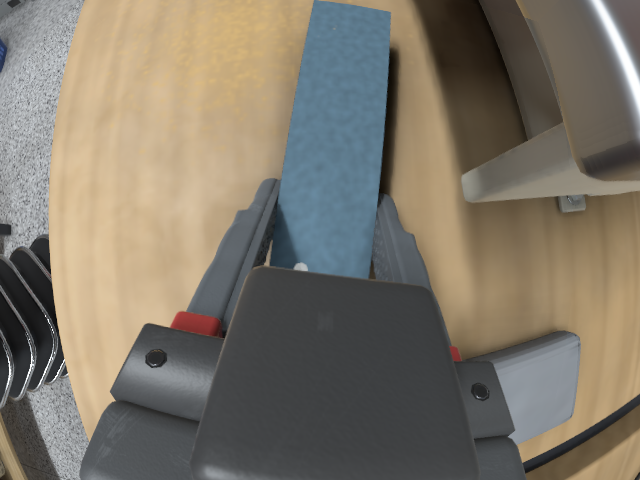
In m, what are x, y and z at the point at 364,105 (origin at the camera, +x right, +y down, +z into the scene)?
(0.022, -0.066, 0.148)

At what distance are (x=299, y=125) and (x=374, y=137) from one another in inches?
1.42

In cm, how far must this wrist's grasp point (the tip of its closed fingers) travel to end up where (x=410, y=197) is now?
5.0

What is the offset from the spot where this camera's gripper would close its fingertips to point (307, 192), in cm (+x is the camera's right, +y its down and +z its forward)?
(-0.9, -0.1, -2.2)

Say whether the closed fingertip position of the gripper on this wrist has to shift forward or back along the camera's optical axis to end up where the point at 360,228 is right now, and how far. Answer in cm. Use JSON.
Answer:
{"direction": "back", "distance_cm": 2.2}

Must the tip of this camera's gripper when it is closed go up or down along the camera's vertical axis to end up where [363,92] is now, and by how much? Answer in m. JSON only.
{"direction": "up", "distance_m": 0.053}

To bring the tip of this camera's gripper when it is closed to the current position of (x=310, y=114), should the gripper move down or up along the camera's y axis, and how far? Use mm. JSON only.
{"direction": "up", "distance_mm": 39}

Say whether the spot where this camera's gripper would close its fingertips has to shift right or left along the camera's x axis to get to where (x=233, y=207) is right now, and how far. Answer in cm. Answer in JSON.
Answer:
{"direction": "left", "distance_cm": 5.1}

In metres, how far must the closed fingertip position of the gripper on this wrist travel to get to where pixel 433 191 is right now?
0.06

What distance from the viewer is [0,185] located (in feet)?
3.33

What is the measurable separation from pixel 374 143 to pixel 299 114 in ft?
0.13

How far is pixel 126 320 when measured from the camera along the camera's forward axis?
167 mm

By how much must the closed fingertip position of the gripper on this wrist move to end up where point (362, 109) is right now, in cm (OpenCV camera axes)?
(1.7, -4.3, -1.9)

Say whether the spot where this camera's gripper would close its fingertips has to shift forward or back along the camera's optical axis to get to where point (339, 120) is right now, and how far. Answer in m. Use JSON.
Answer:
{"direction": "back", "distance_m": 0.020}

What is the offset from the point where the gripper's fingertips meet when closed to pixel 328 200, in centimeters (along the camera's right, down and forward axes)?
(0.0, 0.3, -2.2)

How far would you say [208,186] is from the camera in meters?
0.17

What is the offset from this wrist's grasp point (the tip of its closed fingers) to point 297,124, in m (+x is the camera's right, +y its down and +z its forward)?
(-0.014, -0.034, -0.021)

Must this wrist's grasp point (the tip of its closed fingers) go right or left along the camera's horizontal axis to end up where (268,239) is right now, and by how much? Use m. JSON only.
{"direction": "left", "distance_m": 0.024}

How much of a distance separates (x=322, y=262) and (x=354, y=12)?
5.53 inches

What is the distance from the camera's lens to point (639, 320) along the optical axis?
7.27 inches
